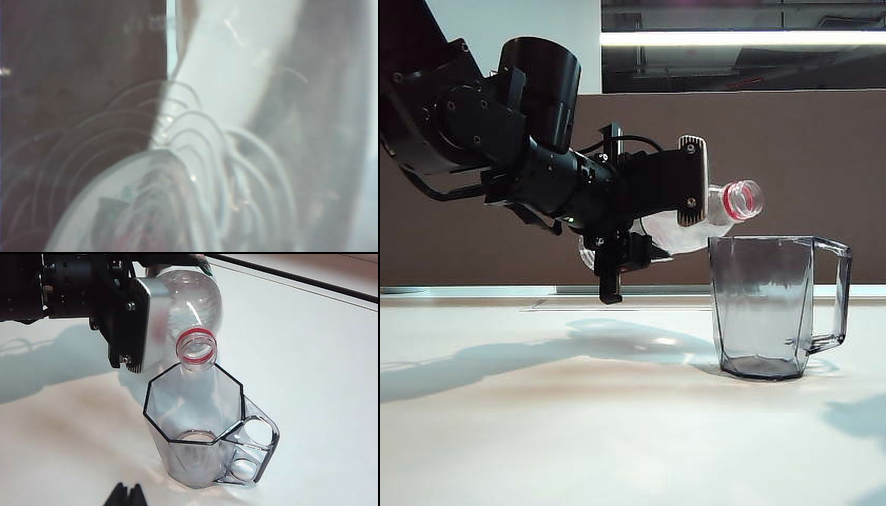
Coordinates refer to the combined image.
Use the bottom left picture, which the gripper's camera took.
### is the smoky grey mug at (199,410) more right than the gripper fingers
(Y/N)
Y

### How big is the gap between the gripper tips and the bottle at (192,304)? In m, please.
0.201 m in a straight line.

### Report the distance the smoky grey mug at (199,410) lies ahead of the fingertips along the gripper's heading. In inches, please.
Looks like 8.1 in.

